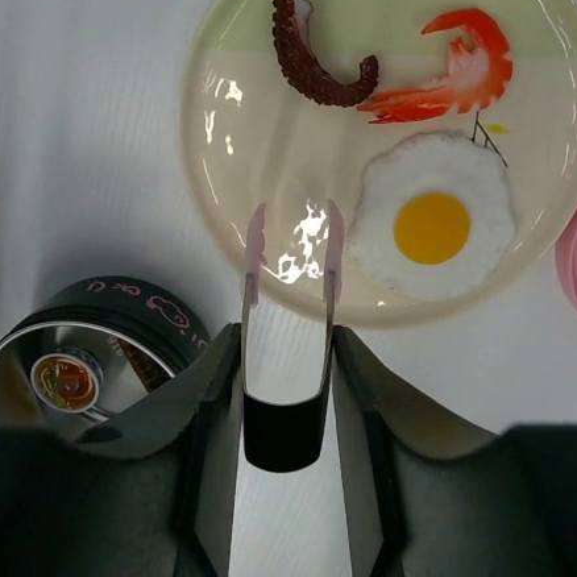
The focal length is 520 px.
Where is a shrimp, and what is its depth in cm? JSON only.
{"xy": [452, 70], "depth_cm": 24.3}
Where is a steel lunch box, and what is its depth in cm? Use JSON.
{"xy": [86, 340], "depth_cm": 32.4}
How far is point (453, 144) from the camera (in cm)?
25.8
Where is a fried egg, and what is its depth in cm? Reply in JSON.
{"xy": [434, 227], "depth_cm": 27.1}
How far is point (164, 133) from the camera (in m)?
0.28
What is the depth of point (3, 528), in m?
0.03
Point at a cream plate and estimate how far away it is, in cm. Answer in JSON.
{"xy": [241, 142], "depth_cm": 26.9}
